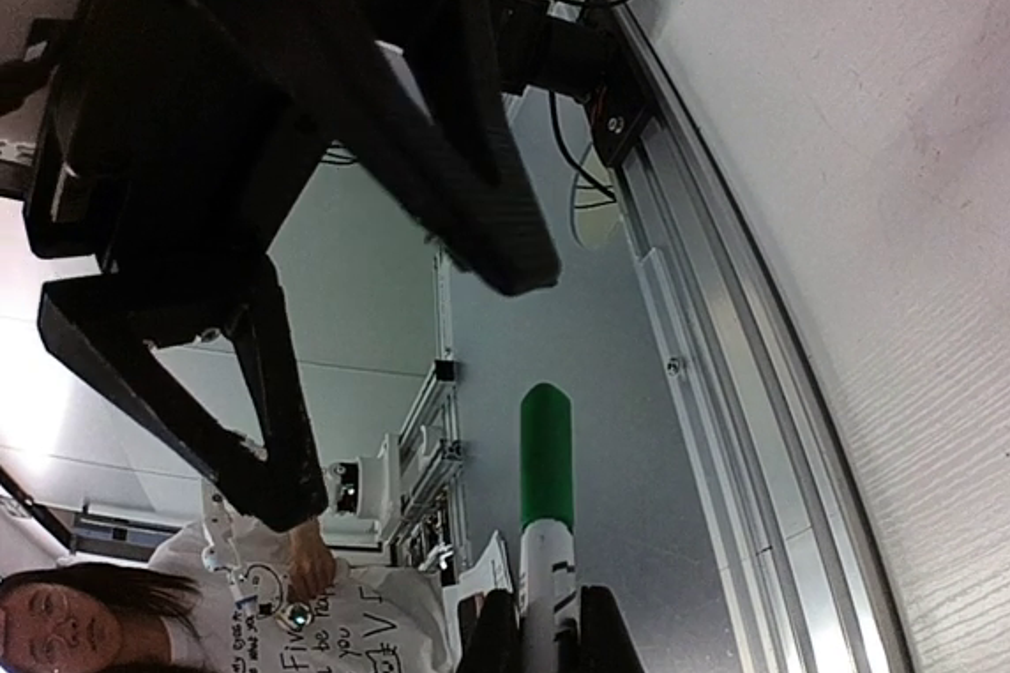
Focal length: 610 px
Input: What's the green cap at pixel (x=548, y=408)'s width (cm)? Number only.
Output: 1
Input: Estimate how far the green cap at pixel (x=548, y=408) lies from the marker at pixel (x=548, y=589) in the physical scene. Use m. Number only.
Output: 0.05
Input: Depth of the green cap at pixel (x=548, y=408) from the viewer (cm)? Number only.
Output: 14
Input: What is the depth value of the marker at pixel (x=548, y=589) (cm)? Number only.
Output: 9
